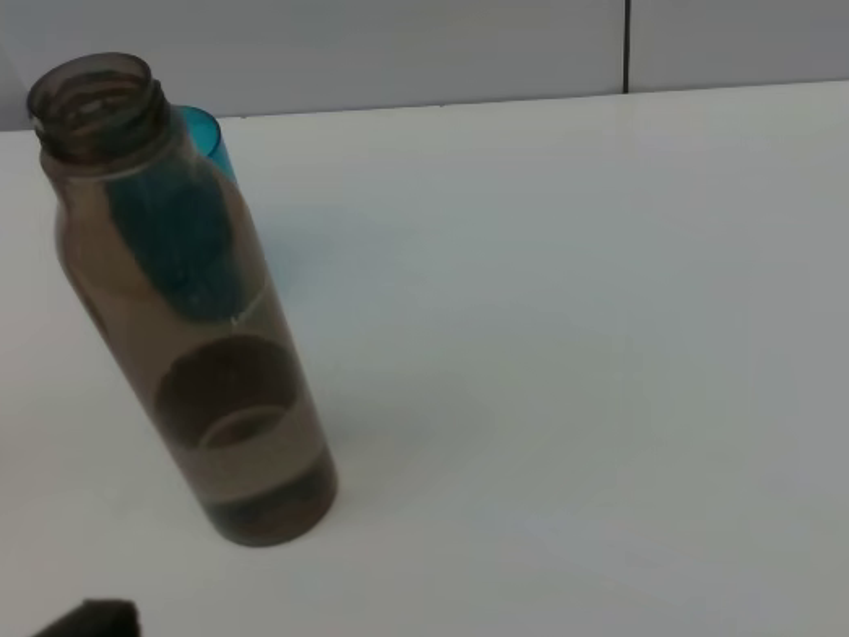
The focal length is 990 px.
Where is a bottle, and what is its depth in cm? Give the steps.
Location: (161, 255)
Edges: (106, 343), (260, 253)
Size in pixels = sqrt((260 - 106)**2 + (343 - 253)**2) = 178 px
Actual size ~ 5.9 cm
Distance = focal length * actual size / size in pixels = 990 * 5.9 / 178 = 32.8 cm
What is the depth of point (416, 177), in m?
0.595
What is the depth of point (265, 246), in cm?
55.9
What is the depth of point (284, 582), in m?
0.422
